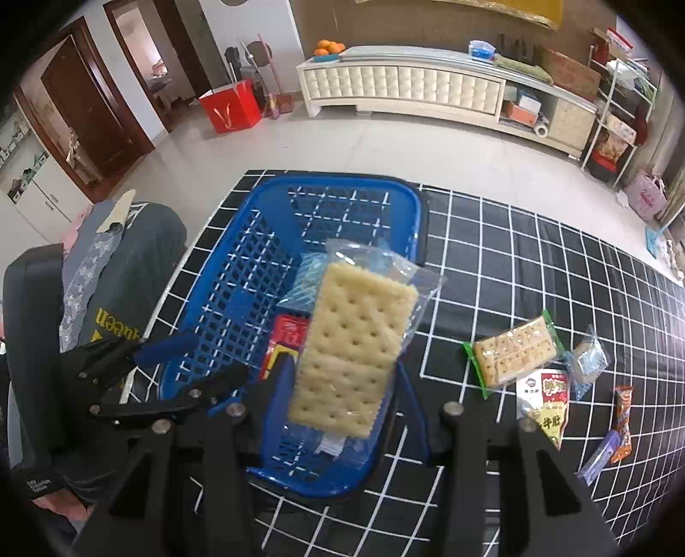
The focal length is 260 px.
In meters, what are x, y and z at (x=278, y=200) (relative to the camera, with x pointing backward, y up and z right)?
(-0.255, 0.094, -0.068)

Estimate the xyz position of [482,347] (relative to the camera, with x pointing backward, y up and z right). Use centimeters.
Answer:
(-24.2, -5.9, 14.5)

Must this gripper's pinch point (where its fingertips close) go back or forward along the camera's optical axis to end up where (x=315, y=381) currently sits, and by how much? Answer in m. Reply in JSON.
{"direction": "back", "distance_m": 0.024}

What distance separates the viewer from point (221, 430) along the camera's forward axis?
6.3cm

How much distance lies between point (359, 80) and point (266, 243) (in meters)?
1.316

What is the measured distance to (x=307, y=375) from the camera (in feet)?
0.345

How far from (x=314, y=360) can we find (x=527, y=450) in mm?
86

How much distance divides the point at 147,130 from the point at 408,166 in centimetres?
251.6

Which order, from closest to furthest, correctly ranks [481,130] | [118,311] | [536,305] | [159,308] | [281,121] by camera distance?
[536,305], [159,308], [118,311], [481,130], [281,121]

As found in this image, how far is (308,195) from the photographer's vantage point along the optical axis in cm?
25.0

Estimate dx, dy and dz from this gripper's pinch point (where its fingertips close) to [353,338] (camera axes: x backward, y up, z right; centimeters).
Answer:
(2.6, 1.8, 0.3)

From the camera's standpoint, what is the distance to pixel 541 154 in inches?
37.90

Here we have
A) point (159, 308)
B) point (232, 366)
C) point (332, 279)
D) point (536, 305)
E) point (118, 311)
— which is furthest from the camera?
point (118, 311)

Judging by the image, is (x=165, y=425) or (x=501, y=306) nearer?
(x=165, y=425)

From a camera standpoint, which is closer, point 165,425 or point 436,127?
point 165,425

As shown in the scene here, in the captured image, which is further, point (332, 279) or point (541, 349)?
point (541, 349)

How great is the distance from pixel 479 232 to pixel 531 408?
0.771 feet

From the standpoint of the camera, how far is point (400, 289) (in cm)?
10.1

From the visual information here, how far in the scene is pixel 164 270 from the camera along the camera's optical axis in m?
0.562

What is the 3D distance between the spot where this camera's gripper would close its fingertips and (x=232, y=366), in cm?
6.8

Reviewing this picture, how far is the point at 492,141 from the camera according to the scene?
3.382 feet

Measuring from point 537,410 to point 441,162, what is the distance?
42.46 inches

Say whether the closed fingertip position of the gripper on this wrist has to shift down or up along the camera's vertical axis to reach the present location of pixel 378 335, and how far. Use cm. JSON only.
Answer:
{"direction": "up", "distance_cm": 1.9}

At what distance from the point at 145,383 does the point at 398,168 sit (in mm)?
1103

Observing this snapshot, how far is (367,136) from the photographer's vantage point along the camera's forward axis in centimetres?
115.1

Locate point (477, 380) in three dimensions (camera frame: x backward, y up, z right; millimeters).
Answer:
(-239, -94, 141)

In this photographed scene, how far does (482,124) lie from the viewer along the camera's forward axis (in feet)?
3.404
